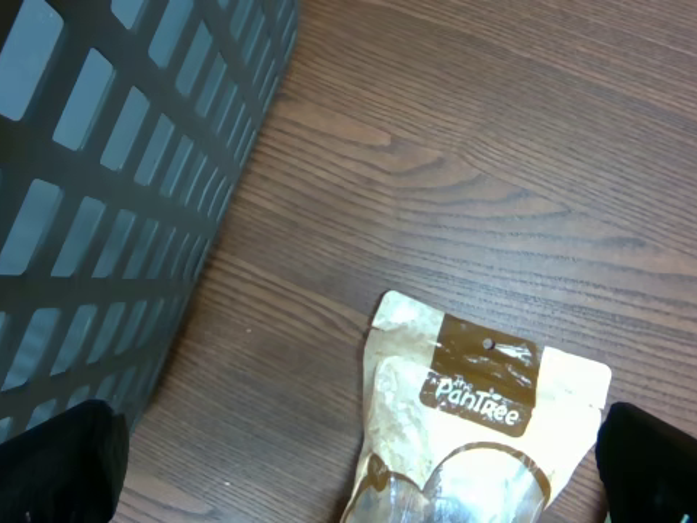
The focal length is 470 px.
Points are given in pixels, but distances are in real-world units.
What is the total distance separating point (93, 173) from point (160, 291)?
0.11 metres

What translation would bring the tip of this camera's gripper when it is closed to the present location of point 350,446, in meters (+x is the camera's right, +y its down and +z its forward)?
(0.003, 0.092, 0.224)

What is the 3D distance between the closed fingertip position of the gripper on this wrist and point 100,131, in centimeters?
11.4

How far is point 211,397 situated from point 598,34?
37.5 cm

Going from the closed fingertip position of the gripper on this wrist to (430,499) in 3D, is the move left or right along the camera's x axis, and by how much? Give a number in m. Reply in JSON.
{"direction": "right", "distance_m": 0.052}

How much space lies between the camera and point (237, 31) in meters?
0.21

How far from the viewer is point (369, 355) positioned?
1.020ft

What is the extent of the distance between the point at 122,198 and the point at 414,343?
0.20m

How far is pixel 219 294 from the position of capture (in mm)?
330

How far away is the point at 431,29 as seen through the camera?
33.9 centimetres

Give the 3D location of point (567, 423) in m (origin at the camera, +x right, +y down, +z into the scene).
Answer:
(0.140, 0.104, 0.302)

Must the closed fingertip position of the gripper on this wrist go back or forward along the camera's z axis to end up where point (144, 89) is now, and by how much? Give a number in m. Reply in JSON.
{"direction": "forward", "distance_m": 0.061}

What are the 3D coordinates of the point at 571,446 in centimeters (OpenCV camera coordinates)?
(14.3, 11.9, 30.1)

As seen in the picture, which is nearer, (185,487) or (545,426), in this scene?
(545,426)

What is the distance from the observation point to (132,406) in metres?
0.28

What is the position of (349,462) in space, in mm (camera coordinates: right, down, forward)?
(0, 136, 318)

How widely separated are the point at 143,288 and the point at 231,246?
0.11 meters

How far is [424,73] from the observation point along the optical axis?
337mm

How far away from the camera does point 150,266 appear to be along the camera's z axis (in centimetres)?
22.0

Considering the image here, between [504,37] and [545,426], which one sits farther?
[504,37]

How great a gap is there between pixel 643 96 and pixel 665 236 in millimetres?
99

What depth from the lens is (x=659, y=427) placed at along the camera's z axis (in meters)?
0.08

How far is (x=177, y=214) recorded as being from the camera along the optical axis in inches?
8.96

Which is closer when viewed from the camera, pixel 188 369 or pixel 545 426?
pixel 545 426

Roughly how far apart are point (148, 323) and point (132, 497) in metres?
0.16
